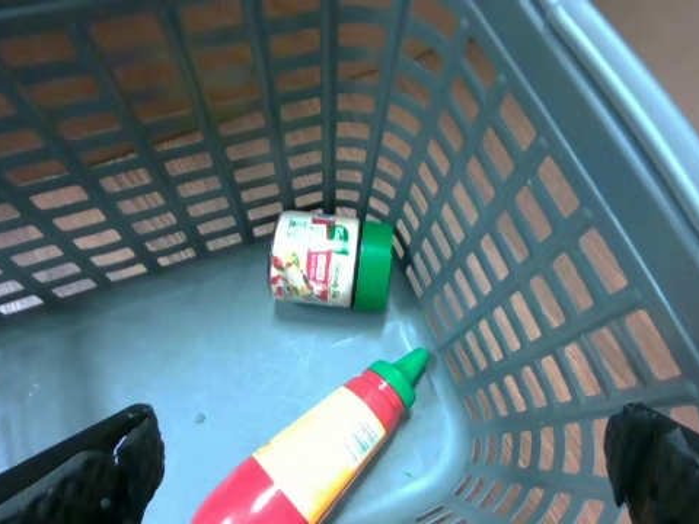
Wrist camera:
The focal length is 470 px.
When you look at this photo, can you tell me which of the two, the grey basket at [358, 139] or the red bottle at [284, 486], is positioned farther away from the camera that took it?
the grey basket
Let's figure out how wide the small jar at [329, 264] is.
about 8 cm
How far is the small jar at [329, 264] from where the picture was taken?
about 32 cm
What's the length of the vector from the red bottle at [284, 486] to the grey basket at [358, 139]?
about 22 cm
